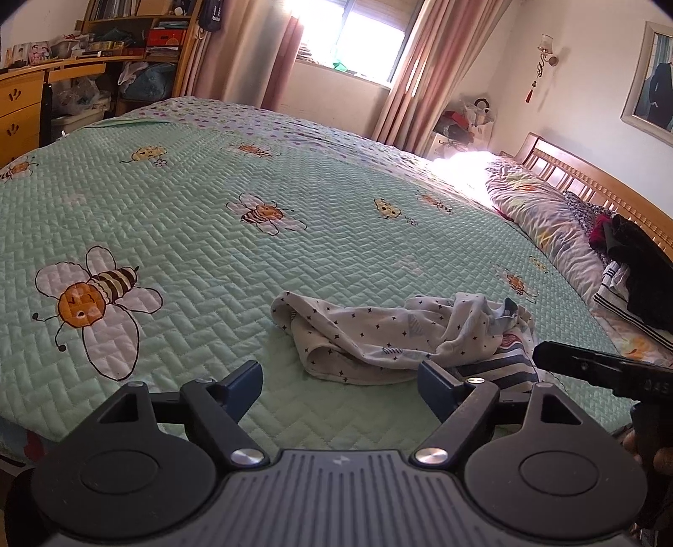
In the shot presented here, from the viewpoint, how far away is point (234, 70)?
5.829 ft

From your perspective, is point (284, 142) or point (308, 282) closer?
point (308, 282)

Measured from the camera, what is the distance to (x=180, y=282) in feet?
1.040

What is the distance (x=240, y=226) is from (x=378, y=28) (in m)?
3.218

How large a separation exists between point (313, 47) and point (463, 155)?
1.626 meters

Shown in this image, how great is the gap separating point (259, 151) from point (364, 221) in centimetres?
41.6

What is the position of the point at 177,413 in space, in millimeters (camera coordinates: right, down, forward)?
(-52, 39, 86)

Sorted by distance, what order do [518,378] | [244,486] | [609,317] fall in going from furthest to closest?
[609,317], [518,378], [244,486]

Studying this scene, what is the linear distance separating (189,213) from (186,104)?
116.5 centimetres

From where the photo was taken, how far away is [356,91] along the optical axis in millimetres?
2246

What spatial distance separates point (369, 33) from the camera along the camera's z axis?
7.747ft

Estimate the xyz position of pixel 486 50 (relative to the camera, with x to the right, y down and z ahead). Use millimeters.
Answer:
(1325, -2181, 1999)

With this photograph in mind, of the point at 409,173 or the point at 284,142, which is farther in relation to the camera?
the point at 409,173

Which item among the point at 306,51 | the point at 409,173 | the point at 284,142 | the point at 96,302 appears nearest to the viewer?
the point at 96,302

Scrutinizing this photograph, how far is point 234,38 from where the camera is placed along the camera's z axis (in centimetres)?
164.5

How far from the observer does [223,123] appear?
3.303ft

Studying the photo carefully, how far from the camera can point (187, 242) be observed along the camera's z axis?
37.9 centimetres

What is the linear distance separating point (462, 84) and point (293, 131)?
200.9cm

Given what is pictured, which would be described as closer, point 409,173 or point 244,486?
point 244,486

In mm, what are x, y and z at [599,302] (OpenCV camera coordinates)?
(797, 35, 727)

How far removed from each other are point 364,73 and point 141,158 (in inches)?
109.69

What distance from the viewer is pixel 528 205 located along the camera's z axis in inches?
44.48

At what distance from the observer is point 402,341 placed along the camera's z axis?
332 mm
